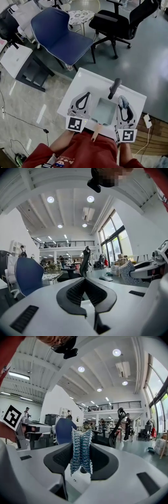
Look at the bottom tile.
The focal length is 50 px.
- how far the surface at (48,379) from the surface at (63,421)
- 2.44m
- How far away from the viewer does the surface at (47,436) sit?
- 0.85m
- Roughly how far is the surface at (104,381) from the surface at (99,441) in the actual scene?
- 6.58m
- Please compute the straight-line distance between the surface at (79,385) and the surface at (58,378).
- 5.55m
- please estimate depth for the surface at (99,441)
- 0.83m
